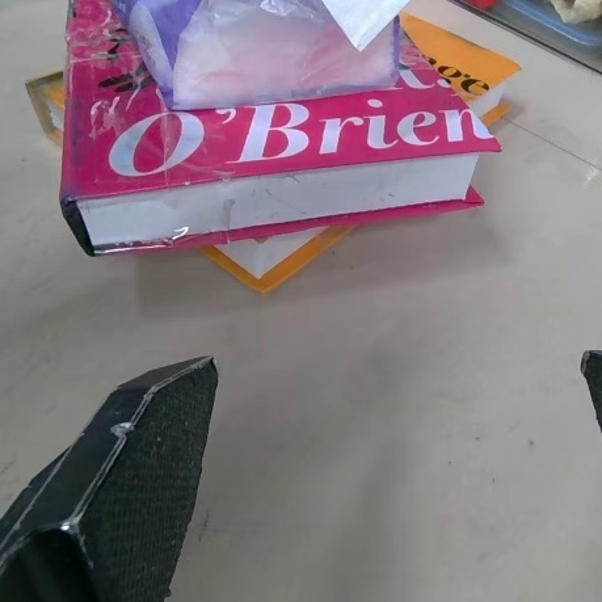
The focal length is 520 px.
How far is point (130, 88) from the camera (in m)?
0.210
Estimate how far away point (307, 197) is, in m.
0.197
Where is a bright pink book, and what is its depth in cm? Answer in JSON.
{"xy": [155, 177], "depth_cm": 17.5}
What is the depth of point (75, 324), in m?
0.194
